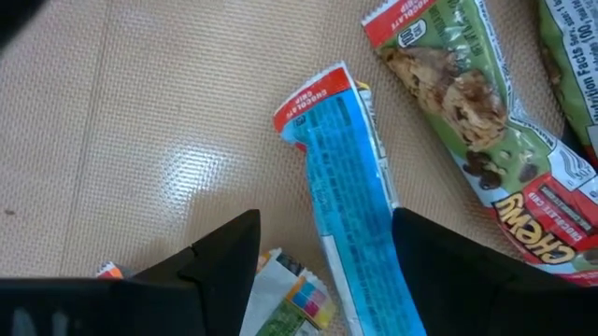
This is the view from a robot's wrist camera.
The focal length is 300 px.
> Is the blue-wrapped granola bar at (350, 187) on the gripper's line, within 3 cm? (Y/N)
Y
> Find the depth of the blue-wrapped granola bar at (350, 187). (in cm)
I'd say 11.2 cm.
